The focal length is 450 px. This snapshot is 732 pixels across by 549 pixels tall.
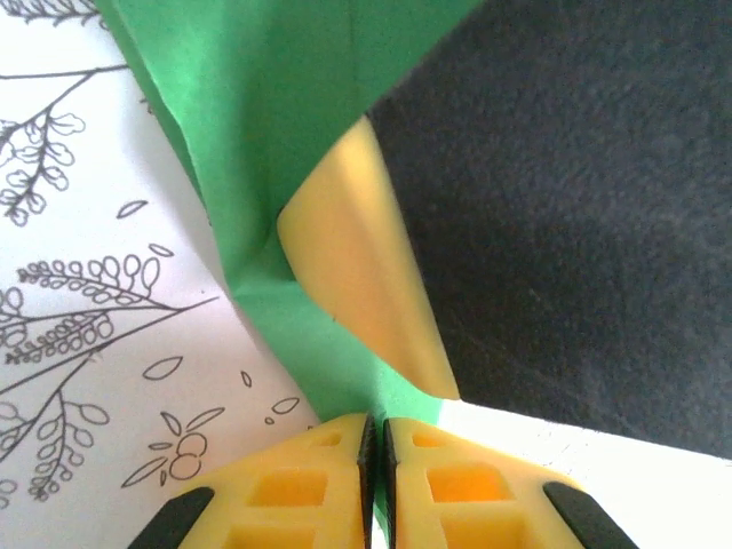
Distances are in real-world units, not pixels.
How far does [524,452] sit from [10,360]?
0.368 ft

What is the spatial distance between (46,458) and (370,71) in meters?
0.09

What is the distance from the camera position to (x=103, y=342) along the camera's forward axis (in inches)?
2.85

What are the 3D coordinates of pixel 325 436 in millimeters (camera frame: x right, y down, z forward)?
(-8, 29, 80)

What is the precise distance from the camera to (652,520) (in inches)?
5.68

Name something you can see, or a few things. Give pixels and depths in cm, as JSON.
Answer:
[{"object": "paper", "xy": [263, 103], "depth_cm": 7.9}]

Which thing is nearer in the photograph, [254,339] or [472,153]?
[472,153]

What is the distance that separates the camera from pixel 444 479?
6.9cm

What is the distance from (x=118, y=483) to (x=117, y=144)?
5.7cm

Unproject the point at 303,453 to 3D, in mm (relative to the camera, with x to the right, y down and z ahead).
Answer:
(-11, 29, 73)

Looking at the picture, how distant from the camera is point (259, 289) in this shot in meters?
0.08

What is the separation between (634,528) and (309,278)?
140 millimetres

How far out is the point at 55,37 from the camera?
2.59 inches

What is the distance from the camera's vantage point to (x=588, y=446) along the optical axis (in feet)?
0.42

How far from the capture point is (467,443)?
0.247ft

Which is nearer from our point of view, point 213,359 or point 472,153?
point 472,153

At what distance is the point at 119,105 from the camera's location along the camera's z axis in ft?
0.23
